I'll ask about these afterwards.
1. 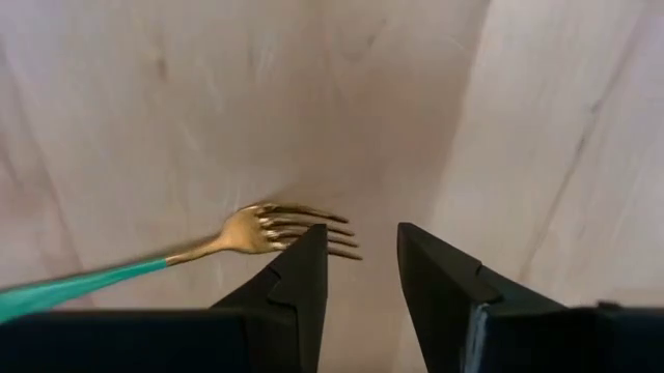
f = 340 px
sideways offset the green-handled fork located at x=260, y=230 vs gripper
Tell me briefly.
Just about 3.8 centimetres to the left.
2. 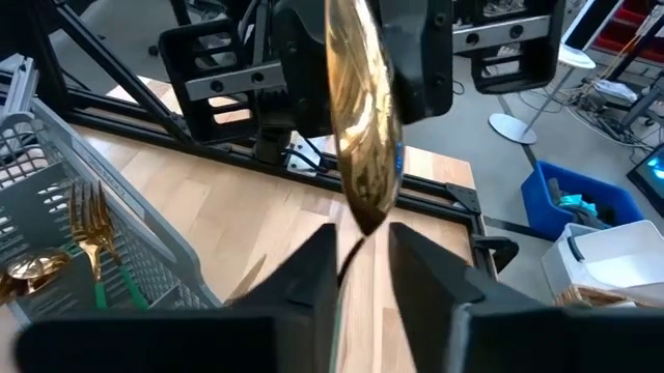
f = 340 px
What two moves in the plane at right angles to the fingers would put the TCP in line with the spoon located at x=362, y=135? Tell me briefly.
0.2 centimetres to the left and 3.7 centimetres up, roughly.
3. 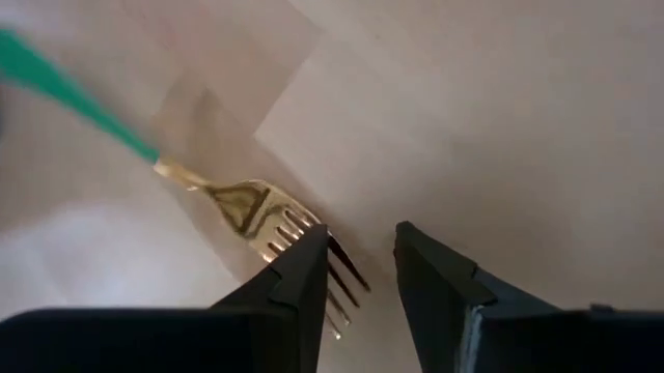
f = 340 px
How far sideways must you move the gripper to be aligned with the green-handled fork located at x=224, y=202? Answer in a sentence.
That's 5.3 centimetres to the left.
